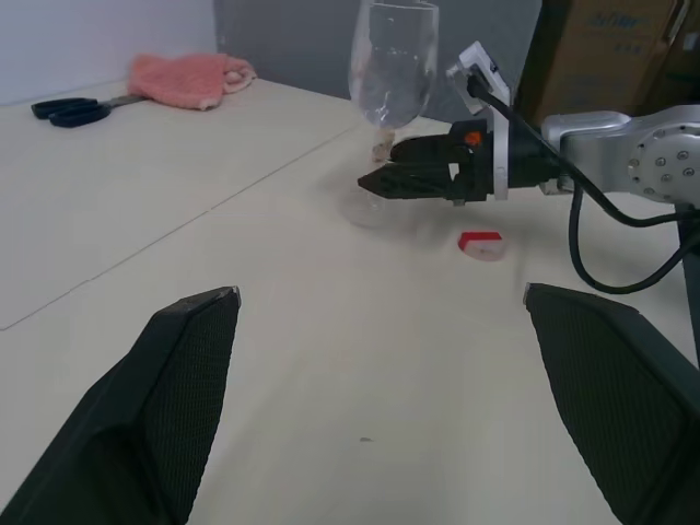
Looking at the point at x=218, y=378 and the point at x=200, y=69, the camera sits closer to the point at x=218, y=378.
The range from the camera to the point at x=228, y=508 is 177 mm.
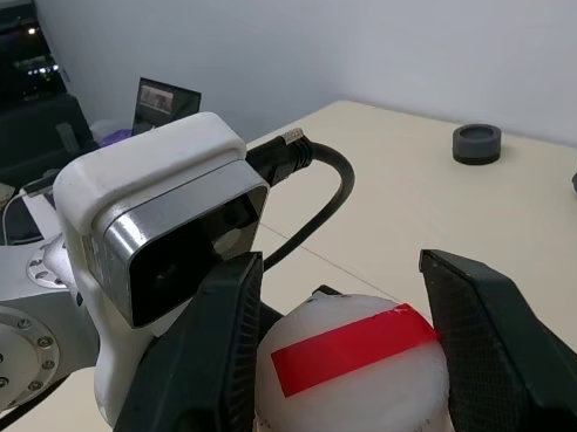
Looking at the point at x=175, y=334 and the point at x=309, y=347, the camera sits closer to the point at x=175, y=334.
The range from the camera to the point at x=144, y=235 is 102 mm.
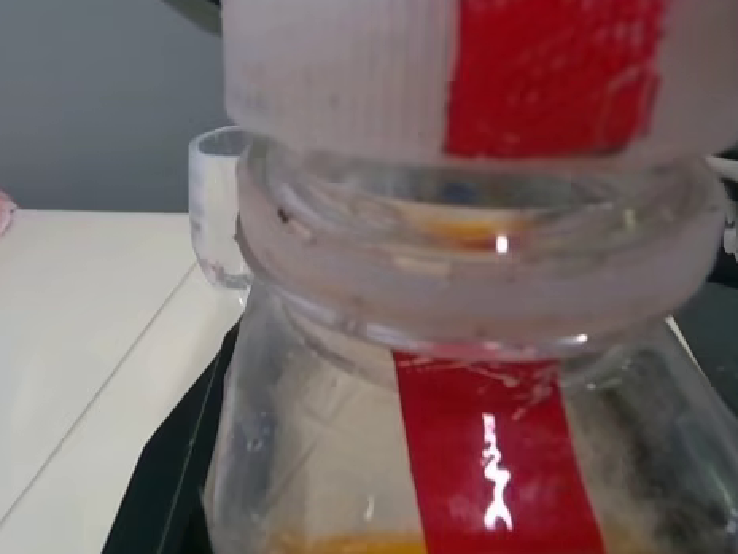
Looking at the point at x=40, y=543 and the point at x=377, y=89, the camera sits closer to the point at x=377, y=89.
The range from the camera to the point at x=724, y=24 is 62 mm.
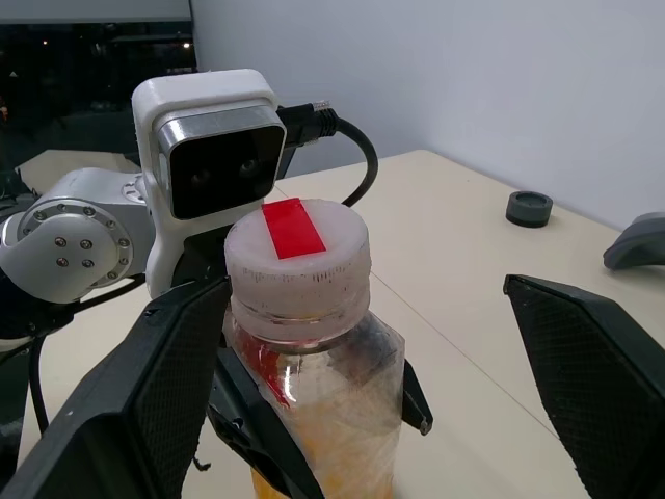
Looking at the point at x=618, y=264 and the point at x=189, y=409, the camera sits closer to the point at x=189, y=409.
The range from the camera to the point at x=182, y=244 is 170 mm.
